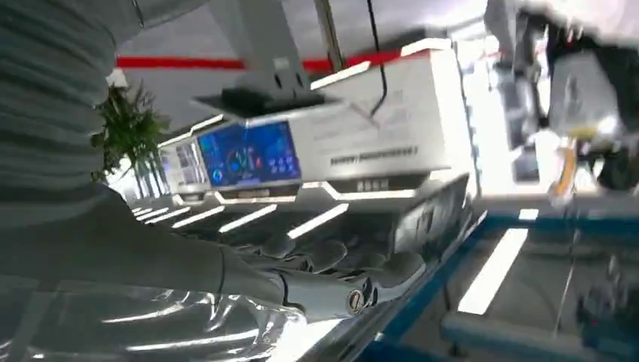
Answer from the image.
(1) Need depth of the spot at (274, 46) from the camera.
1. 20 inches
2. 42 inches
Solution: 2
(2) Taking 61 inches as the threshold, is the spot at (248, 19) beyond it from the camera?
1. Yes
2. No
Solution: 2
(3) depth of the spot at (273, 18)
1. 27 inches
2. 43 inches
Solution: 2
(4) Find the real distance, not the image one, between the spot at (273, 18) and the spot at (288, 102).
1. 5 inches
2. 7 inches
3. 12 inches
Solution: 3
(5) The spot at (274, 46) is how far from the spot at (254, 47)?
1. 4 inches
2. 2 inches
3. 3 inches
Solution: 3
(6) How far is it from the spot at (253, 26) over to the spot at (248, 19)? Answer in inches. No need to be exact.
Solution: 1 inch.
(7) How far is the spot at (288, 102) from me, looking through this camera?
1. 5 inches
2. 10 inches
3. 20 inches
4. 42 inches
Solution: 4
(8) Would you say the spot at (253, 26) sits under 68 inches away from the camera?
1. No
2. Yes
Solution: 2
